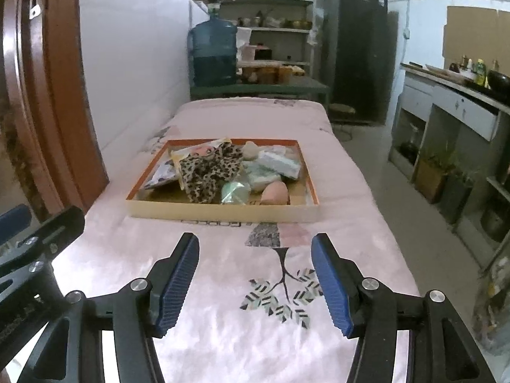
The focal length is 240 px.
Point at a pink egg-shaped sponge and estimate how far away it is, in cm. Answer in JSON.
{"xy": [275, 193], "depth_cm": 35.7}
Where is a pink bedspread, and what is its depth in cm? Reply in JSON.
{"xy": [246, 335], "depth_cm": 20.1}
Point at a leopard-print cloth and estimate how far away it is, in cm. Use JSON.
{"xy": [206, 172], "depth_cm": 37.1}
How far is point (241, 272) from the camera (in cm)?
27.3
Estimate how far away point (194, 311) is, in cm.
22.2
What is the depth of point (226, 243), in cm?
31.2
